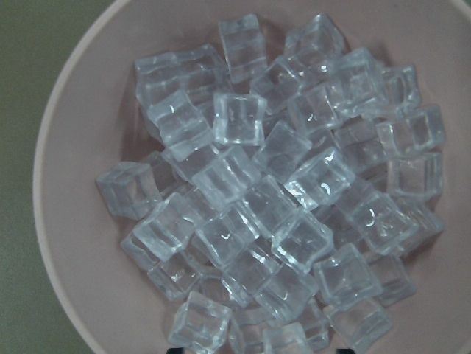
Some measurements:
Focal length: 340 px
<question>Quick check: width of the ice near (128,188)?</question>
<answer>about 2.6 centimeters</answer>
